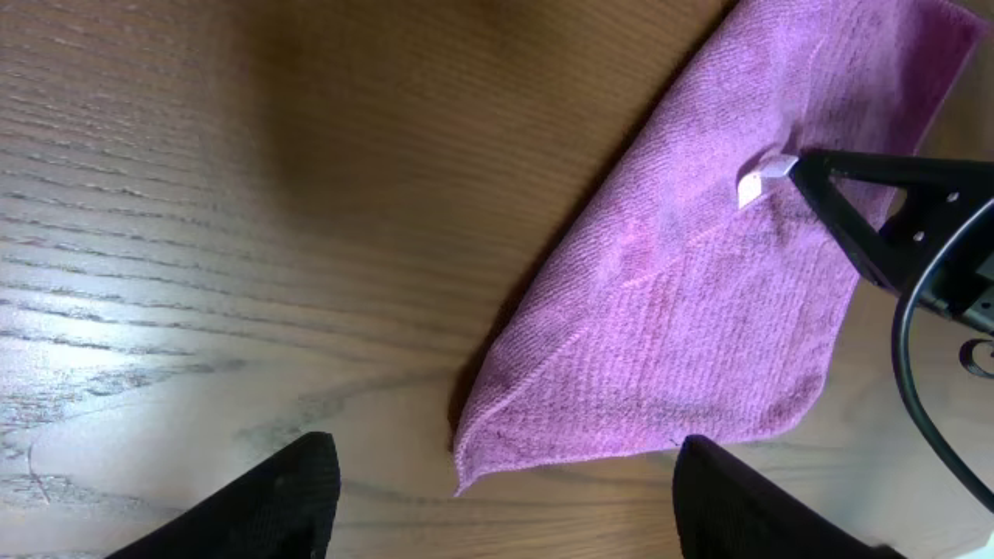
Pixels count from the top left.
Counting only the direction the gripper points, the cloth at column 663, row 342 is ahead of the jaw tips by 167 mm.
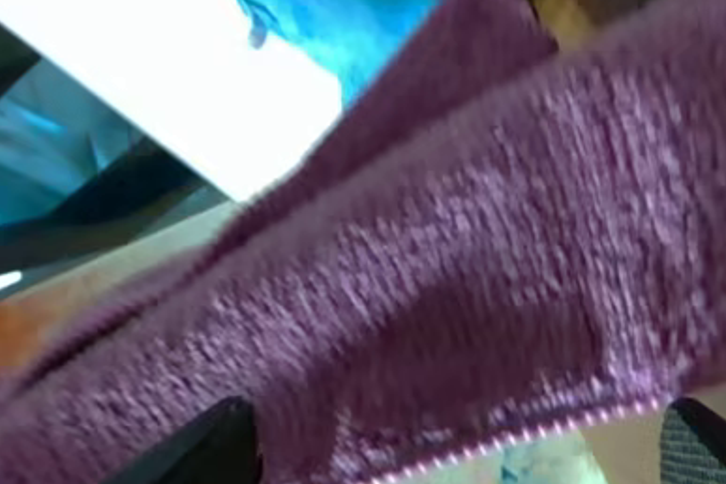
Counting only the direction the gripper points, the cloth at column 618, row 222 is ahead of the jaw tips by 33 mm.
